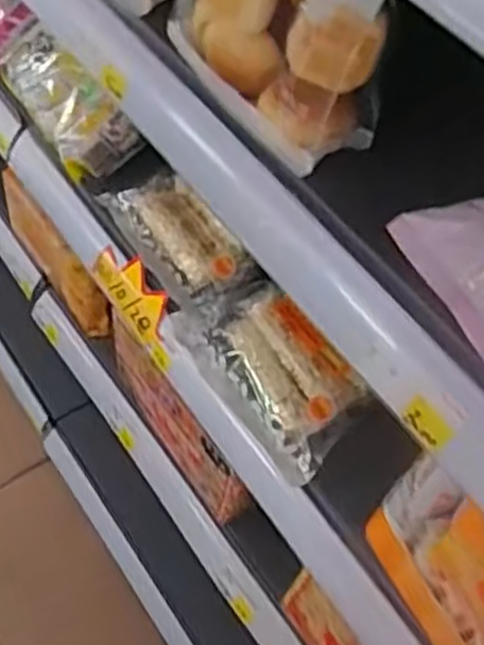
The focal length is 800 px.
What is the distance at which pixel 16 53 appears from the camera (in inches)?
29.53

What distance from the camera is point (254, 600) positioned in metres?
0.827

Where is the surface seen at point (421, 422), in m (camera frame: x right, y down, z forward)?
(0.088, 0.050, 0.409)

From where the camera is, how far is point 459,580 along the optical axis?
0.502 m

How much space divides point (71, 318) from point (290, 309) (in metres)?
0.416

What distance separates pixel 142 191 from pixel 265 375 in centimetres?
20.8

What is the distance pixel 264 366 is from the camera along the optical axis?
63.0 cm

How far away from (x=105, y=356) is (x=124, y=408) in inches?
2.65

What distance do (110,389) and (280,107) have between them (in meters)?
0.562

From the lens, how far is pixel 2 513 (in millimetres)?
1283

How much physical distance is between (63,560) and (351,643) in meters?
0.681

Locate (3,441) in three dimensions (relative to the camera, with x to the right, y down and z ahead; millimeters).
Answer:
(-420, 209, 1369)

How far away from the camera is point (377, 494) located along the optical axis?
0.588 metres

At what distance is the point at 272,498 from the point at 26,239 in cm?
47.0

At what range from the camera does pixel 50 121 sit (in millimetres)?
724

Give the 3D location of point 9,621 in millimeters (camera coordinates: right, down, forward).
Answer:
(-364, 463, 1219)

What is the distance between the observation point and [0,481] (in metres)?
1.307

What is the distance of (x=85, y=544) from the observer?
4.198 ft
